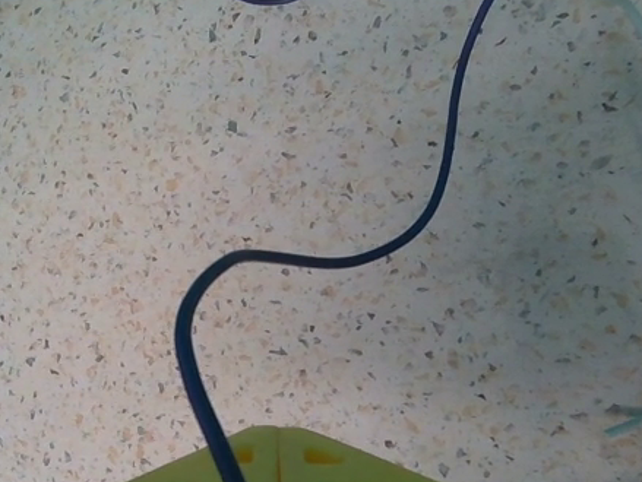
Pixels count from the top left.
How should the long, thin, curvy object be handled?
Grip it gently across its width and move it slowly, without yanking or sharply bending it.

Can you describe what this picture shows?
A dark blue cable-like strand curves across a pale speckled surface, with a yellow-green gripper part at the bottom edge and bits of other objects at the other edges.

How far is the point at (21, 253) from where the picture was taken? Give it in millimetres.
199

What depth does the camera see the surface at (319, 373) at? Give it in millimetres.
156

